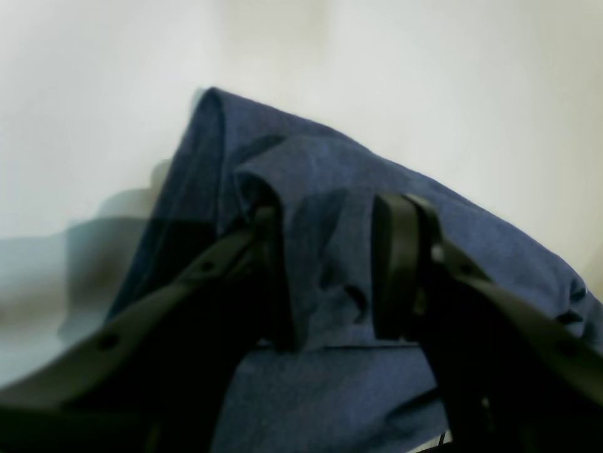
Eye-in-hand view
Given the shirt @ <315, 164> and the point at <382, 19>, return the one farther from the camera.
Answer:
The point at <382, 19> is deeper.
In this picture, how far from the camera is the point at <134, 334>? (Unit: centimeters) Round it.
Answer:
It's roughly 7 cm from the lens.
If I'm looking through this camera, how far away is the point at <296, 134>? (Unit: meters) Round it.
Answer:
The camera is 0.13 m from the point at <296, 134>.
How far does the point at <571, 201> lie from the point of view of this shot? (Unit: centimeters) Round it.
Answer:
30 cm from the camera.
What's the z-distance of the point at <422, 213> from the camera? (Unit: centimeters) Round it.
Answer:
It's about 9 cm away.
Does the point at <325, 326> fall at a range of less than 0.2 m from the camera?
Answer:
yes
